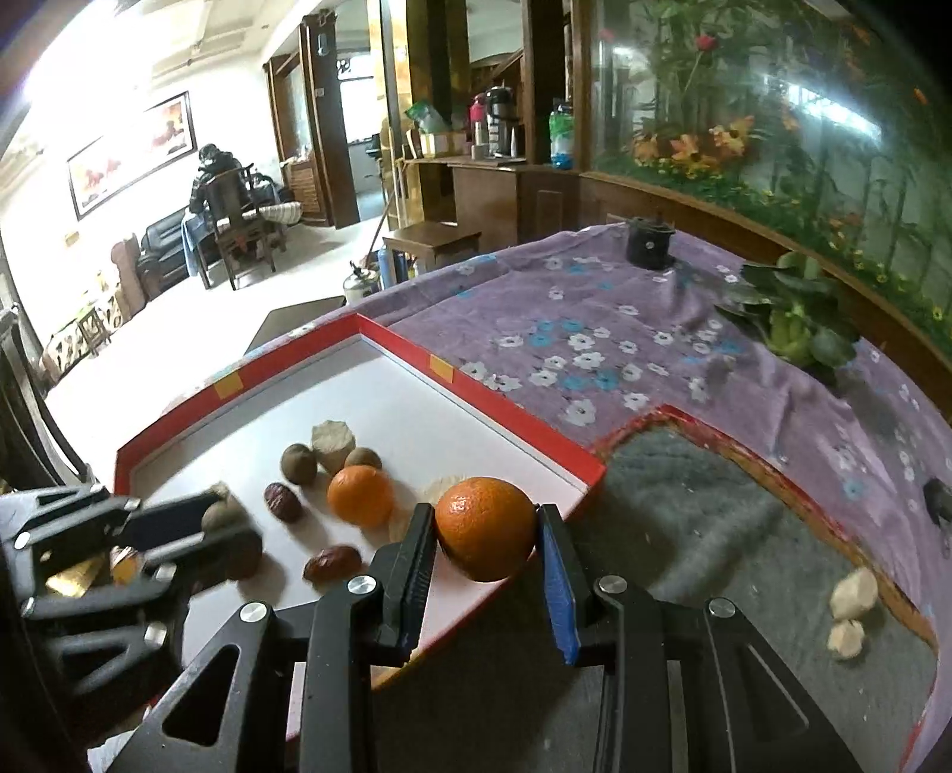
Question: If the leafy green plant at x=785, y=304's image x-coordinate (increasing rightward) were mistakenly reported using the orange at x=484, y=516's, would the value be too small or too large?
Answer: too small

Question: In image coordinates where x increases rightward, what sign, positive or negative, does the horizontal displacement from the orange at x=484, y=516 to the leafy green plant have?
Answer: positive

